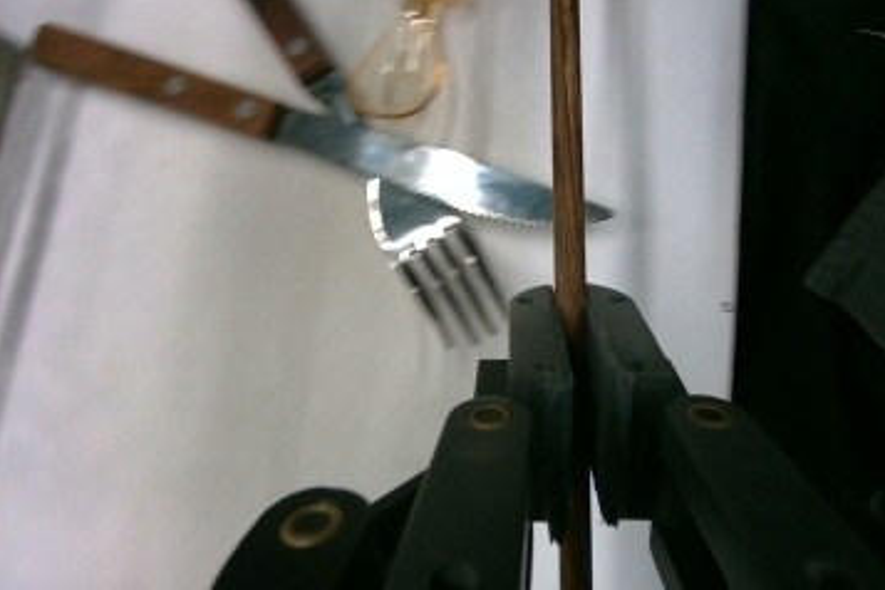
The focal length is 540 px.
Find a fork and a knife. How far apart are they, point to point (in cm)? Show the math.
Fork: at (425, 244), depth ≈ 16.3 cm
Knife: at (432, 172), depth ≈ 16.0 cm
Gap across the image ≈ 2.1 cm
Depth gap = 16.3 - 16.0 = 0.3 cm
Total distance = √(gap across the image² + depth gap²) = √(2.1² + 0.3²) = 2.1 cm
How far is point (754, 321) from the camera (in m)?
0.198
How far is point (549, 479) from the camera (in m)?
0.079
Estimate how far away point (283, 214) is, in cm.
17.1
